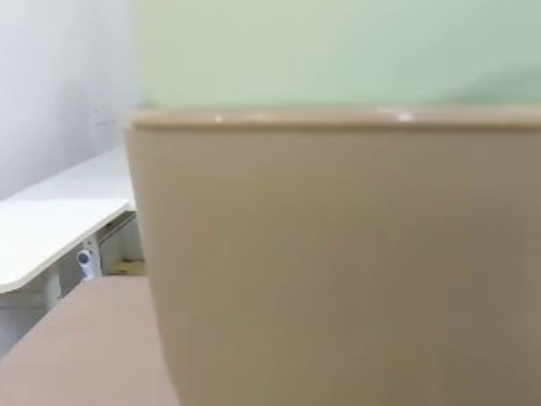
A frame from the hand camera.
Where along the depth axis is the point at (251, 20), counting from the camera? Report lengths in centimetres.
approximately 6.9 centimetres
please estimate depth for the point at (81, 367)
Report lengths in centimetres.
approximately 69.5 centimetres
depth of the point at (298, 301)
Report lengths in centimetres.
approximately 7.0 centimetres
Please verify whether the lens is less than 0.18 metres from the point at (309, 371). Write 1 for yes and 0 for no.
1
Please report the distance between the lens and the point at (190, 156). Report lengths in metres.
approximately 0.072 metres
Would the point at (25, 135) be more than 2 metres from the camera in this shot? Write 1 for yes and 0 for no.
1
